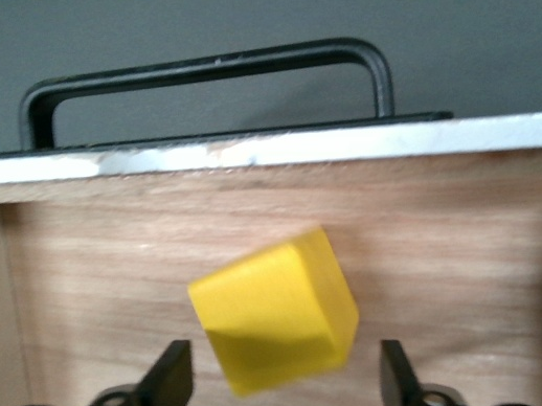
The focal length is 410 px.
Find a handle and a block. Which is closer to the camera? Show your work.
Handle: pixel (40, 104), depth ≈ 17.7 cm
Block: pixel (276, 311), depth ≈ 14.0 cm
Compare the depths: 14.0 < 17.7
Answer: block
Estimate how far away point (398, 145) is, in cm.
11.2
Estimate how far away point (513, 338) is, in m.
0.184
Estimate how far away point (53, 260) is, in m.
0.225
